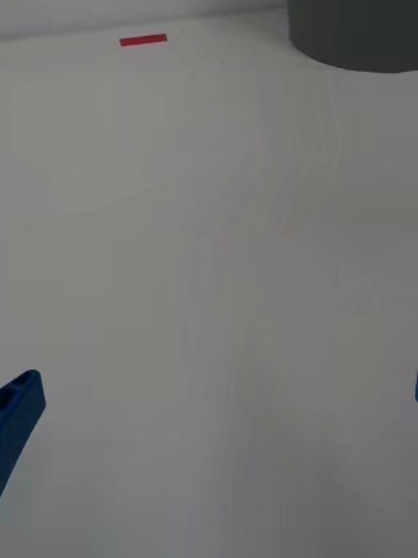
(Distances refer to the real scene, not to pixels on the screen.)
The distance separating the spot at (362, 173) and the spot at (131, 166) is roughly 15.1 centimeters.
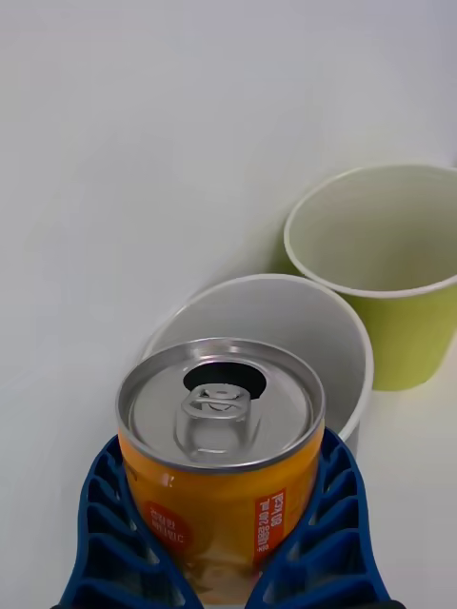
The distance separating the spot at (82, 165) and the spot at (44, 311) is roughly 11.7 centimeters.
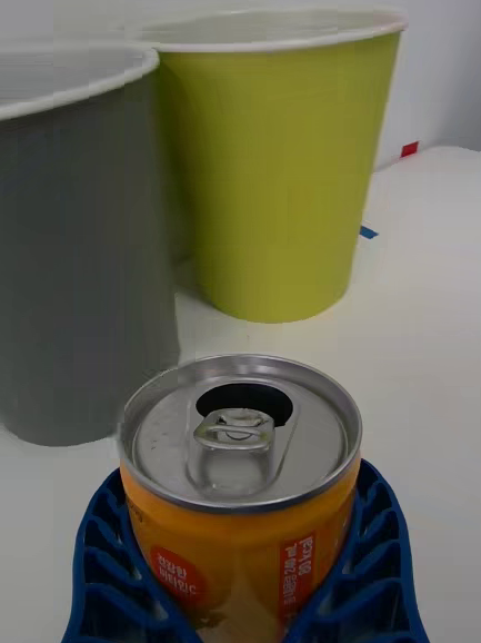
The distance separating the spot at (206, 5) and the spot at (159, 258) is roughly 26.6 centimeters.
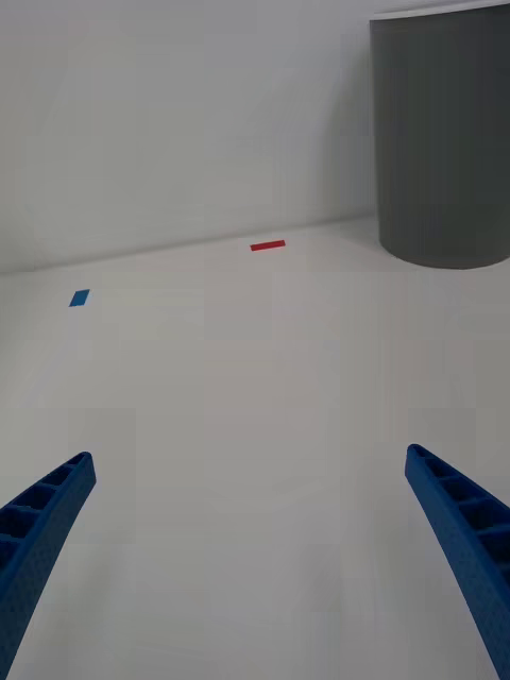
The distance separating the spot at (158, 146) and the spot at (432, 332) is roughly 38.1 centimeters.
